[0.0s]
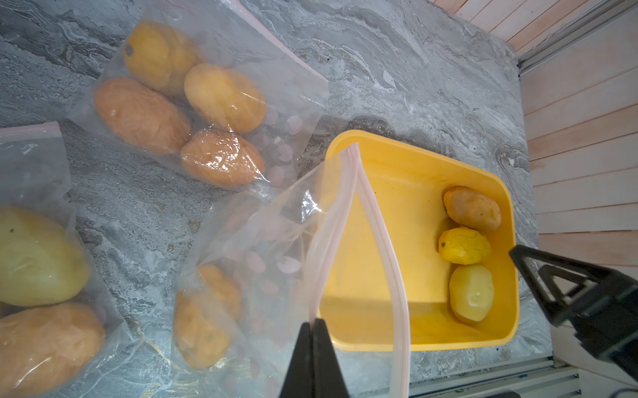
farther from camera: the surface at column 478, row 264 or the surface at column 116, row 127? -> the surface at column 478, row 264
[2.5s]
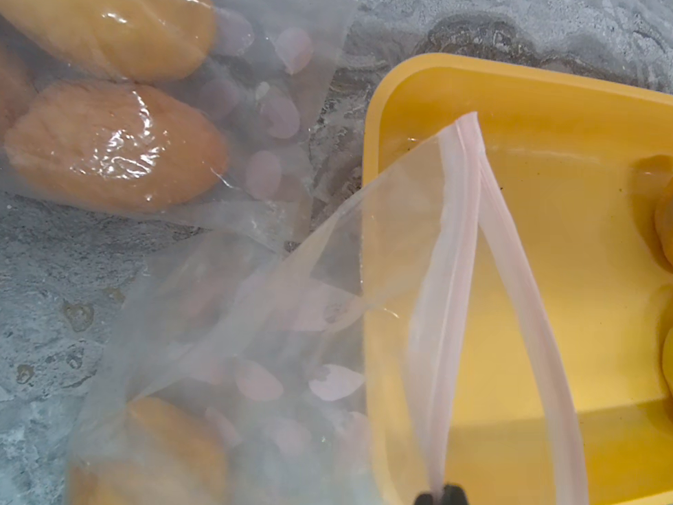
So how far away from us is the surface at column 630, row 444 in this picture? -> roughly 29.9 cm
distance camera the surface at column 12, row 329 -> roughly 26.8 cm
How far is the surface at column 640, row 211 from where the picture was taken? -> roughly 34.2 cm
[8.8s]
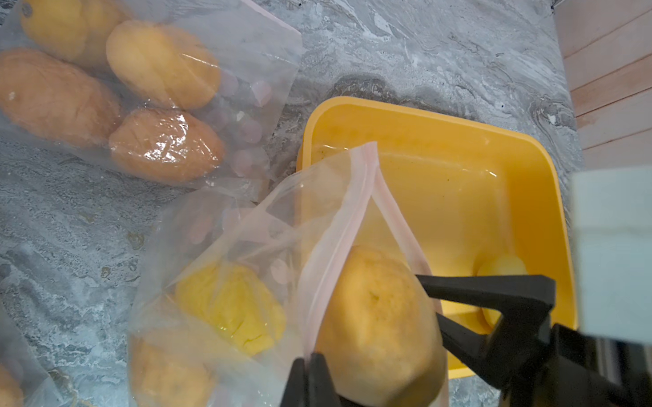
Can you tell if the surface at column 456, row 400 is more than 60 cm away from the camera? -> no
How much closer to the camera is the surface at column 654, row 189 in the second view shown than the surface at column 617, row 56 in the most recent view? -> 23.1 cm
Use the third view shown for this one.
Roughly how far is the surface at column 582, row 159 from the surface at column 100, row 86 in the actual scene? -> roughly 72.0 cm
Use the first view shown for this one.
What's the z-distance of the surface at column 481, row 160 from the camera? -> roughly 47.4 cm
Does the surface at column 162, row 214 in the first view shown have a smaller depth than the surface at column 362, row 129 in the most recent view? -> yes
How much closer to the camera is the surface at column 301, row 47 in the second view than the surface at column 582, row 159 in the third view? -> 25.2 cm
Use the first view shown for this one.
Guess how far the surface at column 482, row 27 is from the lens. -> roughly 54.2 cm
